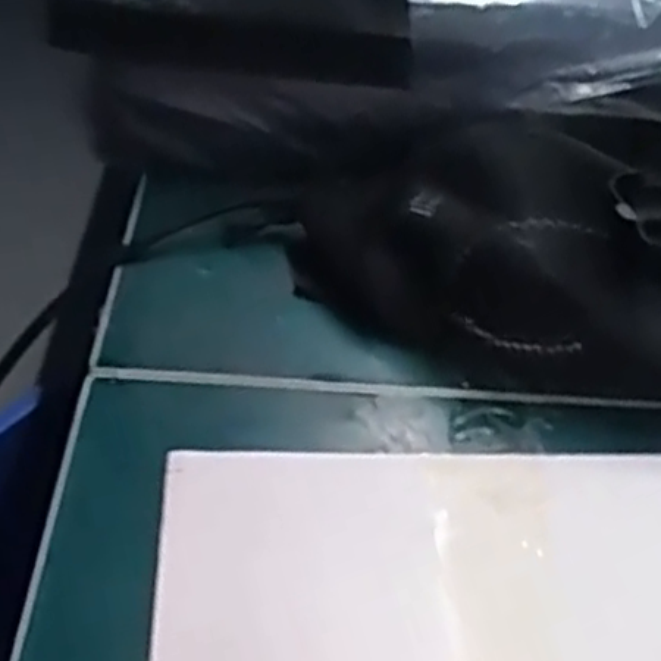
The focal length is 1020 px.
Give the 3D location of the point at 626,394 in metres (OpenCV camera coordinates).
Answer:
(0.117, 0.025, 0.400)

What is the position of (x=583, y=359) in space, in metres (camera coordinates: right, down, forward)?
(0.100, 0.011, 0.400)

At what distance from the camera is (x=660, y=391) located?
40.0cm

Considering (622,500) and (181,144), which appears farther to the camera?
(181,144)

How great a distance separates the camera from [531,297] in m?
0.399

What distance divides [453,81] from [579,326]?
137mm

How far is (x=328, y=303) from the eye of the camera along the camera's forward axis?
0.426 meters

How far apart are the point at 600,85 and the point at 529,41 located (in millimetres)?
40

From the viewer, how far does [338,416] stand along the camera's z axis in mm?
382

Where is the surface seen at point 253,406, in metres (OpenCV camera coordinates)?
(-0.028, 0.028, 0.382)

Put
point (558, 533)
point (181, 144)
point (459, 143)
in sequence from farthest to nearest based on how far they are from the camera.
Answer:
point (181, 144), point (459, 143), point (558, 533)

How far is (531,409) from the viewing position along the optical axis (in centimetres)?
39.5

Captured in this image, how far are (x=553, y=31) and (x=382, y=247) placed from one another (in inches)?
5.19

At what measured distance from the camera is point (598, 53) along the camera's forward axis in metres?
0.456

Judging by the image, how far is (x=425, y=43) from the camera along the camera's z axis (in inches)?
17.89

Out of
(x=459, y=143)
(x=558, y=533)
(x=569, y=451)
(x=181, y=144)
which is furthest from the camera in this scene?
(x=181, y=144)

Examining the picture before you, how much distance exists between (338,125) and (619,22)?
0.139 m

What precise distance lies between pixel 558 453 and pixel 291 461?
99mm

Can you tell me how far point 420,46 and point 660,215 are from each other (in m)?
0.132

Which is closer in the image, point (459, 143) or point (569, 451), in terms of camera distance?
point (569, 451)

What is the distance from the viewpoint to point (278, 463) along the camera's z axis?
0.363m

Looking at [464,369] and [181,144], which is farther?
[181,144]

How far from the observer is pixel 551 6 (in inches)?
17.60
